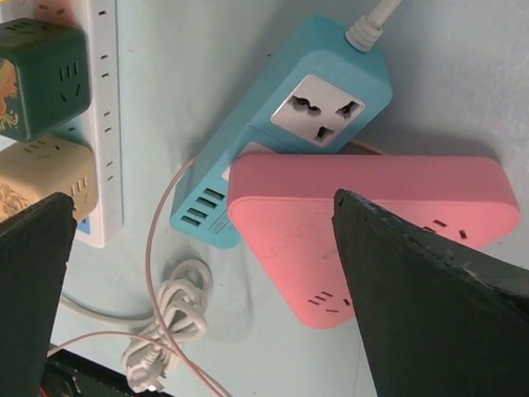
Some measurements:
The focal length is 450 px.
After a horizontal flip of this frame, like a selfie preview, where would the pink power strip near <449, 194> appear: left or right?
left
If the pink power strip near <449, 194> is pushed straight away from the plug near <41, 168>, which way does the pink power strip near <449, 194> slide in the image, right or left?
right
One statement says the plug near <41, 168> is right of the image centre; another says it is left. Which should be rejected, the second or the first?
the first
